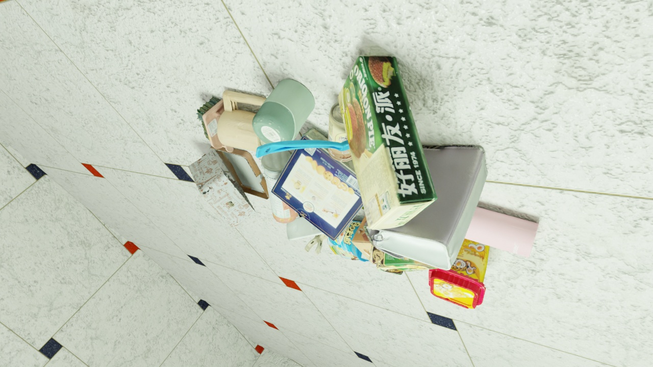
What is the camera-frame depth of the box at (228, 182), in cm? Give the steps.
Edges: (206, 152), (254, 211)
Real size across the line of sight: about 20.1 cm
Size in pixels = sqrt((254 - 206)^2 + (211 - 152)^2) = 76 px
Focal length: about 470 px
Distance = focal length * real size / size in pixels = 470 * 20.1 / 76 = 124.3 cm
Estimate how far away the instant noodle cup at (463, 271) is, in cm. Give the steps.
Edges: (465, 239), (465, 307)
Real size across the line of sight: about 14.5 cm
Size in pixels = 307 - 239 = 68 px
Distance = focal length * real size / size in pixels = 470 * 14.5 / 68 = 100.2 cm
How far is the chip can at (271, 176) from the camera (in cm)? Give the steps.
Edges: (276, 153), (282, 223)
Real size across the line of sight: about 17.1 cm
Size in pixels = sqrt((282 - 276)^2 + (223 - 153)^2) = 70 px
Distance = focal length * real size / size in pixels = 470 * 17.1 / 70 = 114.8 cm
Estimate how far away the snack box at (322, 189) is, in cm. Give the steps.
Edges: (314, 148), (314, 235)
Real size across the line of sight: about 18.2 cm
Size in pixels = 235 - 148 = 87 px
Distance = focal length * real size / size in pixels = 470 * 18.2 / 87 = 98.3 cm
